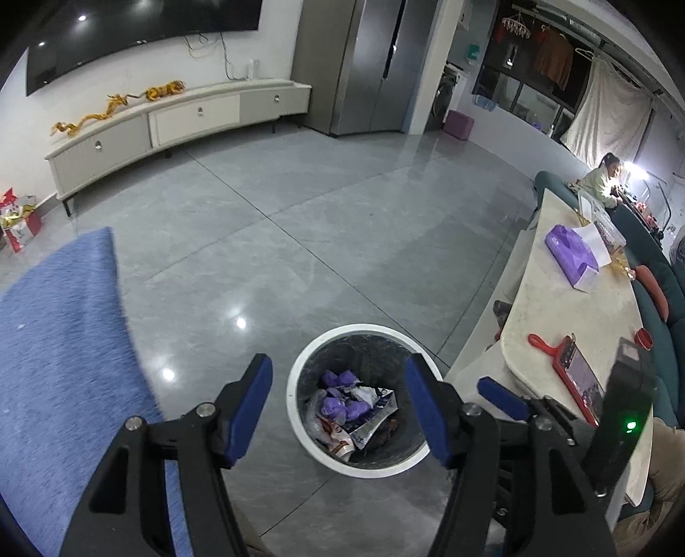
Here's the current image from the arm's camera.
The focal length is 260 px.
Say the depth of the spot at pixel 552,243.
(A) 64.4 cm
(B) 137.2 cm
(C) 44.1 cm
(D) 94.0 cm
(C) 44.1 cm
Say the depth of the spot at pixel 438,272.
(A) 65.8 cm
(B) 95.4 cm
(B) 95.4 cm
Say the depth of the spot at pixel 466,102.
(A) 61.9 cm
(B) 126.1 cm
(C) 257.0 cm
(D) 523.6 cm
(C) 257.0 cm
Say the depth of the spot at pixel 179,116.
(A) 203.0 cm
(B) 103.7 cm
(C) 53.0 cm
(B) 103.7 cm
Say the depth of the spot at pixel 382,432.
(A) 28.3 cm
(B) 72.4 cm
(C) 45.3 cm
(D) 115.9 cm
(C) 45.3 cm
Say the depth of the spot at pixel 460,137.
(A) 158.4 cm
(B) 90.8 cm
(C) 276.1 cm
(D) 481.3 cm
(C) 276.1 cm
